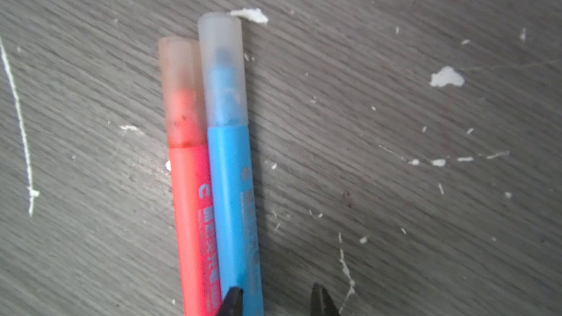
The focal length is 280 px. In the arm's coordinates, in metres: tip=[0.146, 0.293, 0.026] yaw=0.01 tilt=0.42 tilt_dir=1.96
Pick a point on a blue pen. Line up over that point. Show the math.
Blue pen: at (233, 192)
Where the gripper would land: (284, 273)
Offset right in the picture ≈ -0.017 m
Offset up in the picture ≈ 0.034 m
Picture right, in the arm's axes = (cos(yaw), sin(yaw)) = (cos(0.01), sin(0.01)) = (1.000, 0.010)
Picture up, in the arm's axes = (-sin(yaw), cos(yaw)) = (-0.010, 1.000)
Move = offset right × picture right + offset up × picture up = -0.017 × (1.000, 0.010) + 0.034 × (-0.010, 1.000) = (-0.017, 0.034) m
Target = tip + move = (0.146, 0.293) + (-0.017, 0.034) = (0.129, 0.327) m
Distance to move = √((-0.017)² + 0.034²) = 0.038 m
Lined up to begin with (within 0.02 m)? 0.038 ≥ 0.02, so no
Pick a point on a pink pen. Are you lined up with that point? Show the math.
Pink pen: at (193, 214)
Where the gripper would land: (284, 273)
Offset right in the picture ≈ -0.031 m
Offset up in the picture ≈ 0.026 m
Picture right, in the arm's axes = (cos(yaw), sin(yaw)) = (cos(0.01), sin(0.01)) = (1.000, 0.010)
Picture up, in the arm's axes = (-sin(yaw), cos(yaw)) = (-0.010, 1.000)
Move = offset right × picture right + offset up × picture up = -0.031 × (1.000, 0.010) + 0.026 × (-0.010, 1.000) = (-0.031, 0.026) m
Target = tip + move = (0.146, 0.293) + (-0.031, 0.026) = (0.115, 0.319) m
Distance to move = √((-0.031)² + 0.026²) = 0.040 m
Lined up (within 0.02 m)? 0.040 ≥ 0.02, so no
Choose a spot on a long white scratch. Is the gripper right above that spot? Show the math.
Long white scratch: at (25, 139)
Where the gripper would land: (284, 273)
Offset right in the picture ≈ -0.113 m
Offset up in the picture ≈ 0.050 m
Picture right, in the arm's axes = (cos(yaw), sin(yaw)) = (cos(0.01), sin(0.01)) = (1.000, 0.010)
Picture up, in the arm's axes = (-sin(yaw), cos(yaw)) = (-0.010, 1.000)
Move = offset right × picture right + offset up × picture up = -0.113 × (1.000, 0.010) + 0.050 × (-0.010, 1.000) = (-0.114, 0.049) m
Target = tip + move = (0.146, 0.293) + (-0.114, 0.049) = (0.032, 0.342) m
Distance to move = √((-0.114)² + 0.049²) = 0.124 m
Lined up (within 0.02 m)? 0.124 ≥ 0.02, so no
